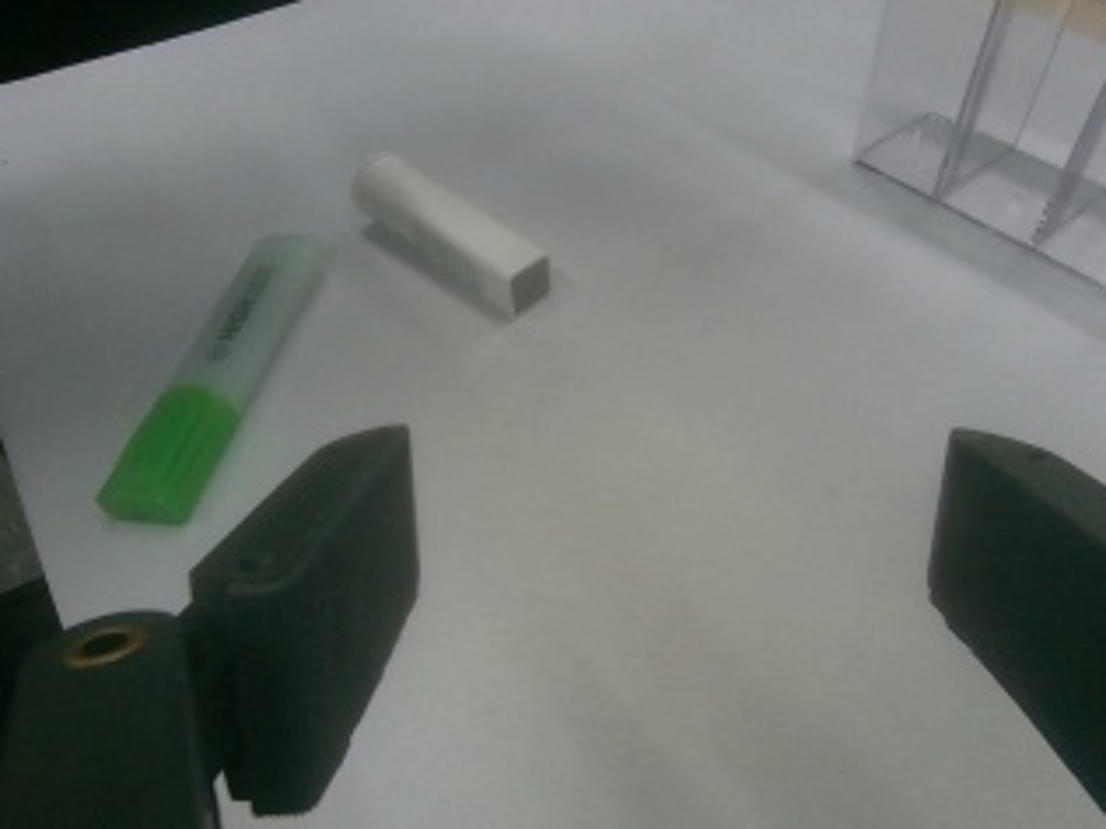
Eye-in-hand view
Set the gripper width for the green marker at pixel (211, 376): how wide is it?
2.4cm

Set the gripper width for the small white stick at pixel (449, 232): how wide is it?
2.6cm

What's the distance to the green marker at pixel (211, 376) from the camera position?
23.8cm

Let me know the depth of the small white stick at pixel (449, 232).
26.6cm

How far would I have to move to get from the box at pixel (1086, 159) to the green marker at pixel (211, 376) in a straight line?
28.8cm

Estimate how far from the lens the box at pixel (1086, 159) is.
24.4cm

